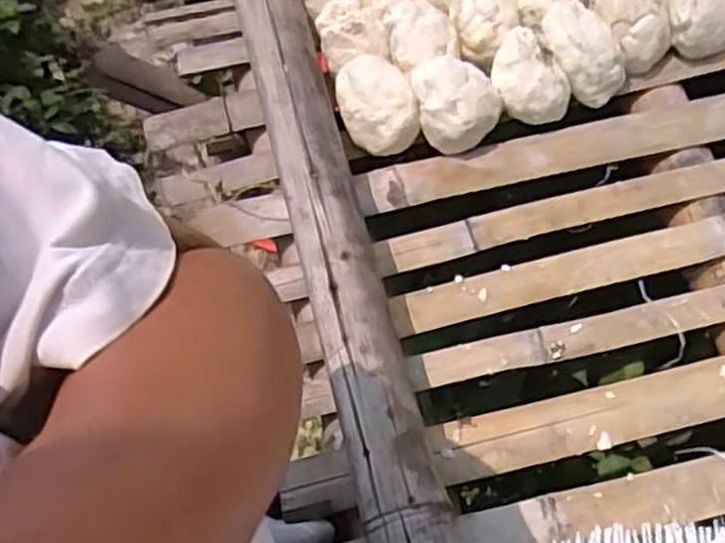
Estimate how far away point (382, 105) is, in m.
0.629
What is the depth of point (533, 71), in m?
0.637
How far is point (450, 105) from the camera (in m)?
0.625
